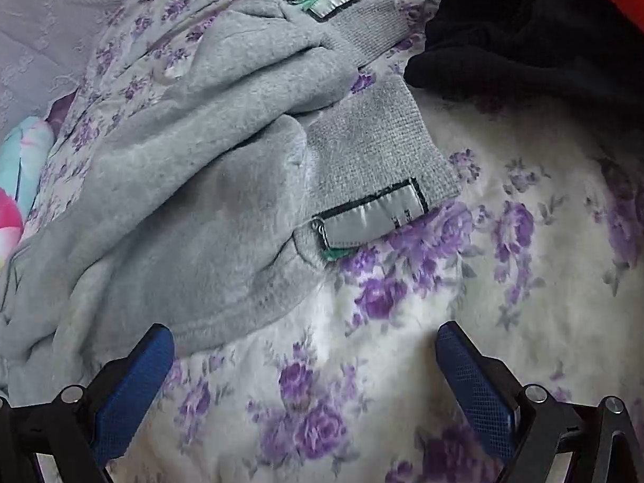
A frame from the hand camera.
Estimate how far from the lens the bedcover at (542, 271) is. Use cm.
9.2
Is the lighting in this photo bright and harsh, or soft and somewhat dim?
The lighting is soft and somewhat dim, with darker areas toward the right side.
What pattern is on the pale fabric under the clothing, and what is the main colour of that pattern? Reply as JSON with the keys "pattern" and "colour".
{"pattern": "floral", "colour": "purple"}
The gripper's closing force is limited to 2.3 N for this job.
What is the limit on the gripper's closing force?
2.3 N
Please, the length of the grey label at (373, 213) in cm?
4.5
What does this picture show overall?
A two-fingered gripper is held over a patterned fabric surface on which a grey garment and a piece of dark cloth are lying.
What gripper opening do I need for the grey label at (373, 213) in cm?
1.7
